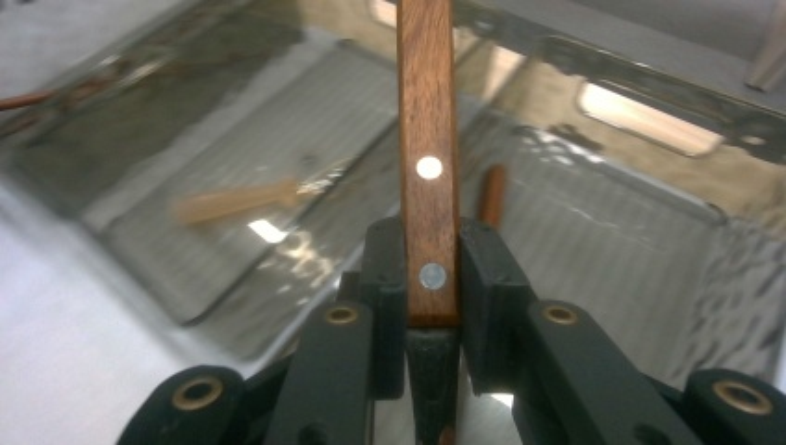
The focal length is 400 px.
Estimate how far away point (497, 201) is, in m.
0.26
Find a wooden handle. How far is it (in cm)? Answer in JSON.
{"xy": [427, 102], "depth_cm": 8.9}
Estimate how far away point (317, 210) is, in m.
0.28
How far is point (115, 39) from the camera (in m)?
0.38
